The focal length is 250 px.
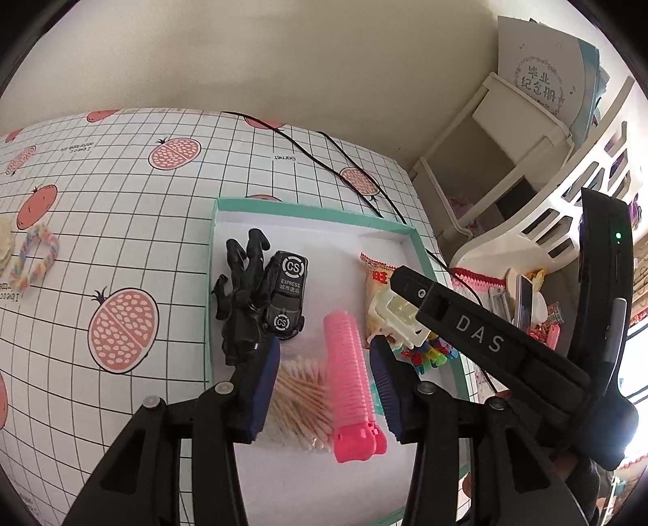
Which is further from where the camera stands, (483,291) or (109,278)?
(483,291)

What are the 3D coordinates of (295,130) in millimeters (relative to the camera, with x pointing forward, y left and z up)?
(344, 43, 235)

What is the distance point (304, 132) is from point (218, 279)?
29.4cm

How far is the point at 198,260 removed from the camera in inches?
7.65

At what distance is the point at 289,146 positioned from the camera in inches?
12.60

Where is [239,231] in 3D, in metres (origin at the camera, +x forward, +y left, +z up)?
(0.219, 0.078, 0.044)

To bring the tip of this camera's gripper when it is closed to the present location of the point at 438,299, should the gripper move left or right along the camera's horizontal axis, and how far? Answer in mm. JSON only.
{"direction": "right", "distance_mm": 49}

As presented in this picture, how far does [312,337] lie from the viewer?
202 mm

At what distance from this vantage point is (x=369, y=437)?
0.12 m

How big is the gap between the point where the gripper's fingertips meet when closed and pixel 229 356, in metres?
0.06

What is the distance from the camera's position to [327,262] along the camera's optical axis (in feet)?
0.80

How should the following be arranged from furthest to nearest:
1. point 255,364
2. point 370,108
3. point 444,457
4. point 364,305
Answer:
point 370,108
point 364,305
point 255,364
point 444,457

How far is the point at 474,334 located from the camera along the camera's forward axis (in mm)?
80

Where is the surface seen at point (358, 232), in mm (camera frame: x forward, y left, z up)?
(275, -40, 52)

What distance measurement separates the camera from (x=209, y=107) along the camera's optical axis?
0.35 meters

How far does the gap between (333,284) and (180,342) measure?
0.14 m

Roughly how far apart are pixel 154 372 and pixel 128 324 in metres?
0.04

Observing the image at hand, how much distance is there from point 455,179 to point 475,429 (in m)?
0.62

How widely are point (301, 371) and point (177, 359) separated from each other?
0.09 meters

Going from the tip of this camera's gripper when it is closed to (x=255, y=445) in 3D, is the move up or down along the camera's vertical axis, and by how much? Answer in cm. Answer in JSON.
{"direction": "down", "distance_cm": 8.4}

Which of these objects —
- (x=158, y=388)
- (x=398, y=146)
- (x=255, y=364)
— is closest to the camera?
(x=255, y=364)

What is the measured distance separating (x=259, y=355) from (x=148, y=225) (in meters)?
0.18

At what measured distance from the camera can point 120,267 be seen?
16.0cm

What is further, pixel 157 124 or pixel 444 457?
pixel 157 124

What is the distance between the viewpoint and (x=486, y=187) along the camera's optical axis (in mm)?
546

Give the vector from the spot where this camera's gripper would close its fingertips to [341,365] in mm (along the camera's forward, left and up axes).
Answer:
(31, -13, -25)

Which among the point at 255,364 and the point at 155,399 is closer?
the point at 155,399
